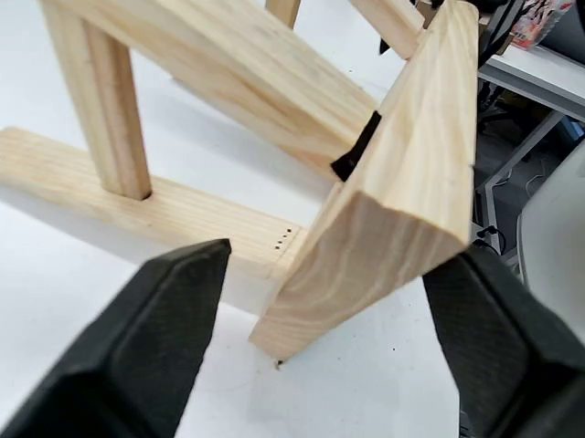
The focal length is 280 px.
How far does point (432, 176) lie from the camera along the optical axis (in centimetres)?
6.9

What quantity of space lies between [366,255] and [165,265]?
51 mm

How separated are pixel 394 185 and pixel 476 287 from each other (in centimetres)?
3.0

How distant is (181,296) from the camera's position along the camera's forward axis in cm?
6.8

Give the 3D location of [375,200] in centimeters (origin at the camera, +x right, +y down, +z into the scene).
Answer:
(1.5, -0.7, 6.0)

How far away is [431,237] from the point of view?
0.211ft

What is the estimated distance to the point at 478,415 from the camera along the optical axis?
6.5 cm

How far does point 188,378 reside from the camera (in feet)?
0.235

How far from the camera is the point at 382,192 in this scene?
6.1 centimetres

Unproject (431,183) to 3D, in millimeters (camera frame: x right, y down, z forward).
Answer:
(31, -12, 67)

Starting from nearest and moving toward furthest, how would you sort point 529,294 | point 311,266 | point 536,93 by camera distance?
point 529,294 → point 311,266 → point 536,93

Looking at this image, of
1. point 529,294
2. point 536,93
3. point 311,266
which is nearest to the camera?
point 529,294

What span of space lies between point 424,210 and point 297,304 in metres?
0.060

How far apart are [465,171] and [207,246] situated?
0.253ft

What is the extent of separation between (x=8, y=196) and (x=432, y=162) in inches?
9.40

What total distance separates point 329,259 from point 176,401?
0.169ft

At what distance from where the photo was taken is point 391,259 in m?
0.071

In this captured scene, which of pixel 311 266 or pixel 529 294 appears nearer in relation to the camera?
pixel 529 294

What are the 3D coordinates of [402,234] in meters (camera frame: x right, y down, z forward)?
(0.023, 0.000, 0.065)

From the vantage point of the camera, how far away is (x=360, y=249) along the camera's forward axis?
7.2 cm

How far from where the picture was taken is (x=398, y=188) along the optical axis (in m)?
0.063

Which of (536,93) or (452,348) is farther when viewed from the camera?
(536,93)
